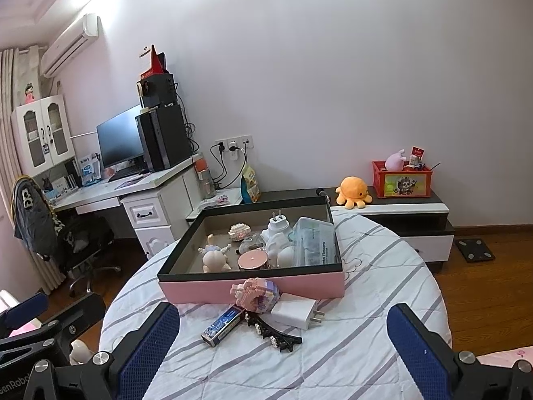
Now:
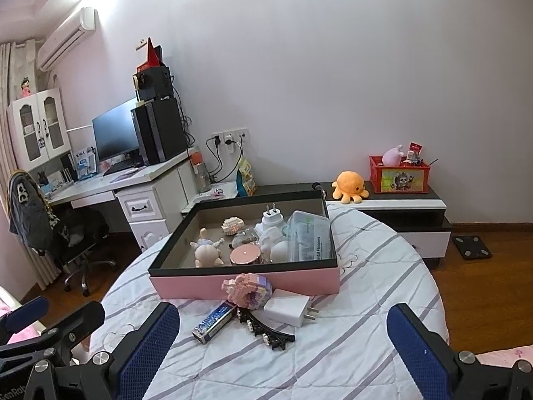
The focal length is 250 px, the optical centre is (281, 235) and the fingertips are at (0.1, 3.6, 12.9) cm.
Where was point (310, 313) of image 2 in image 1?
[316, 316]
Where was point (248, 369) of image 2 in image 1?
[256, 370]
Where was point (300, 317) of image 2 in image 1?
[307, 320]
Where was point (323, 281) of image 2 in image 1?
[328, 286]
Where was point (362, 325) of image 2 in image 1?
[366, 327]
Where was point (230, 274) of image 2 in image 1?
[238, 279]
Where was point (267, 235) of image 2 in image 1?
[273, 241]
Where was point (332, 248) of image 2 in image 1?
[337, 252]
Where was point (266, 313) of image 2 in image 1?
[274, 316]
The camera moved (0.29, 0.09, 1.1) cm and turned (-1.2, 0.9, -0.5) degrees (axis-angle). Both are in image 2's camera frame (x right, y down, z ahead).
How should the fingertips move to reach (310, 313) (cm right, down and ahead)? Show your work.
Same point in image 1: (316, 316)
Lens distortion: small
Without the rotation = (316, 316) rotated by (1.2, -0.9, 0.5) degrees = (311, 310)
Shift in y = 310 − 313 = -3 px, too small to triangulate
Depth by eye ≈ 30.9 cm
Right of the camera ≈ 3.7 cm
Down from the camera ≈ 10.1 cm
Offset = (right, down, depth) − fingertips = (3.7, 10.1, 30.9) − (0.1, 3.6, 12.9) = (3.6, 6.5, 18.0) cm
Between the fingers? no
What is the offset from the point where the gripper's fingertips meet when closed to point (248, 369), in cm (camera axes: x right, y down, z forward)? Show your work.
Same point in image 1: (256, 370)
Lens distortion: too large to triangulate
Depth by eye ≈ 24.8 cm
Right of the camera ≈ -3.7 cm
Down from the camera ≈ 14.9 cm
Offset = (right, down, depth) − fingertips = (-3.7, 14.9, 24.8) − (0.1, 3.6, 12.9) = (-3.8, 11.3, 11.9) cm
Between the fingers? no
